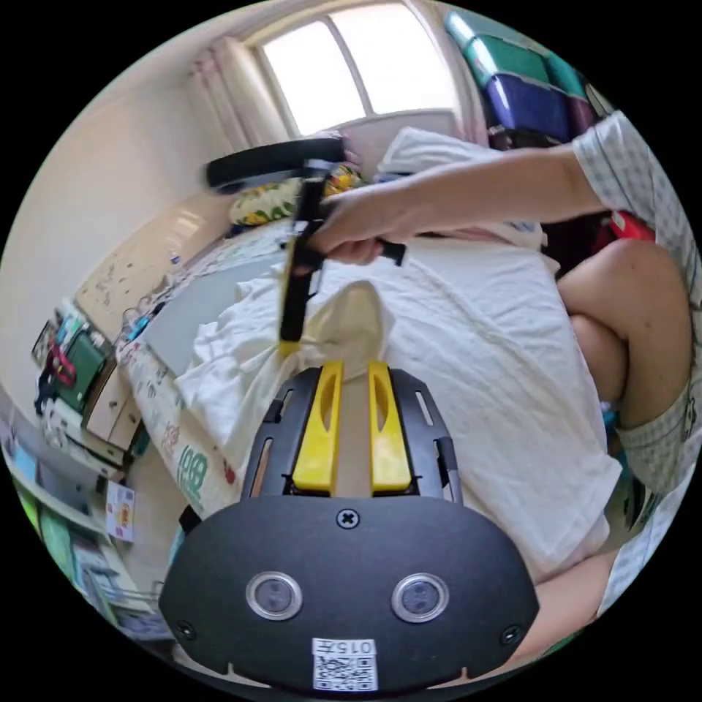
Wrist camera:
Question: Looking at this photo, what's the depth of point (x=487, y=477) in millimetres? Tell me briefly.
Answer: About 130 millimetres.

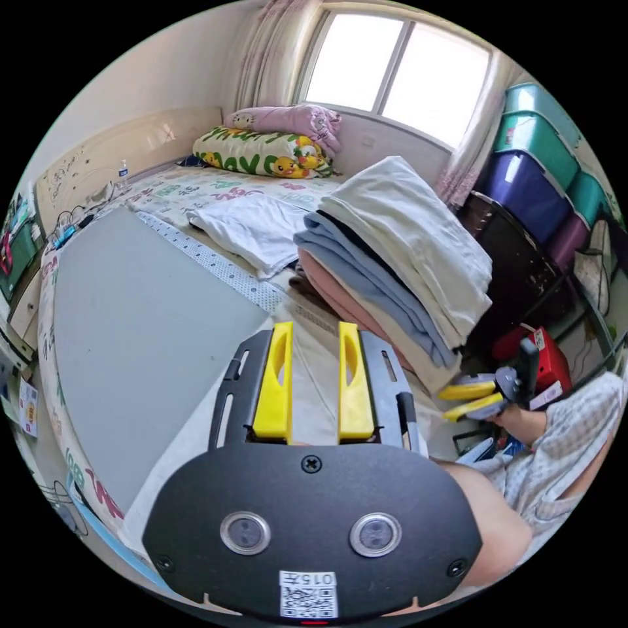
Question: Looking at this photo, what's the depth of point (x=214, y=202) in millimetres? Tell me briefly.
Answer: About 554 millimetres.

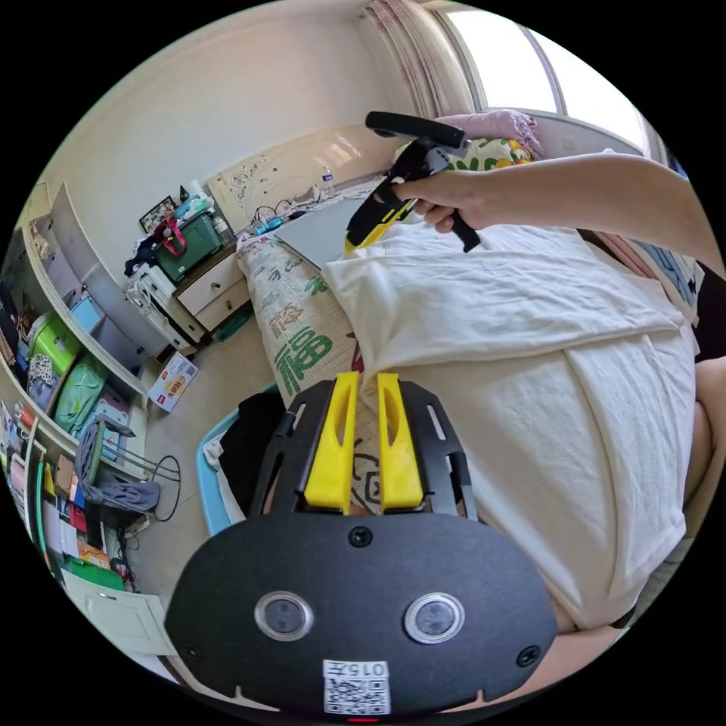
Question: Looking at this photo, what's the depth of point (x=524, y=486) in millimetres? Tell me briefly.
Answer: About 114 millimetres.

